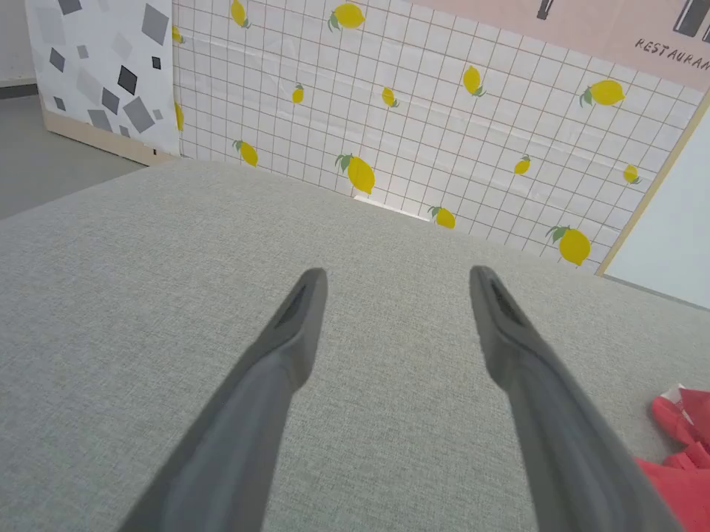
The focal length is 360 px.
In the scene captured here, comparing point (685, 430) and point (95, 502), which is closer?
point (95, 502)

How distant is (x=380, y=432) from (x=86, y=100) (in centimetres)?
129.7

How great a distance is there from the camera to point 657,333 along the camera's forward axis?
1.083ft

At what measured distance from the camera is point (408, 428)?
0.687ft

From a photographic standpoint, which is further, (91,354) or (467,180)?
(467,180)

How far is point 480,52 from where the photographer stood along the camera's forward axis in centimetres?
71.8

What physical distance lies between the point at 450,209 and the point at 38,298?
0.81 metres

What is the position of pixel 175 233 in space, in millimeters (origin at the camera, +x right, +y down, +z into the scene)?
(-155, -29, 328)

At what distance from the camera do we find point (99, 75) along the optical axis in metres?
1.01

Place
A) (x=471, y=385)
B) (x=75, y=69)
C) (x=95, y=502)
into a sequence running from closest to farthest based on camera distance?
(x=95, y=502) → (x=471, y=385) → (x=75, y=69)

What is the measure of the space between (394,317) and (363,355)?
0.154 ft

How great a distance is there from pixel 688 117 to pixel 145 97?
1.29m

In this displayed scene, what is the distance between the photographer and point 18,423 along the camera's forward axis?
18.2 centimetres

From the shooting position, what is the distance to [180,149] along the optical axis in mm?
1054

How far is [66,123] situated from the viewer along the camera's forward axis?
1132 mm

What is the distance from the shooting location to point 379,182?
924 mm

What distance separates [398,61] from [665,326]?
70.2 cm

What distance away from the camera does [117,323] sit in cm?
23.9

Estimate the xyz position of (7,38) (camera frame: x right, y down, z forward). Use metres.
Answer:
(-1.191, -0.780, 1.242)

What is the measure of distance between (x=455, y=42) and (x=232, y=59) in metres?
0.53

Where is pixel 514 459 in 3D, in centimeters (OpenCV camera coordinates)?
(9.0, 11.1, 20.3)

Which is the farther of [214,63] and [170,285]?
[214,63]

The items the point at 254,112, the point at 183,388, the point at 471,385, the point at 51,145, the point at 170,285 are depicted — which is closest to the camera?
the point at 183,388
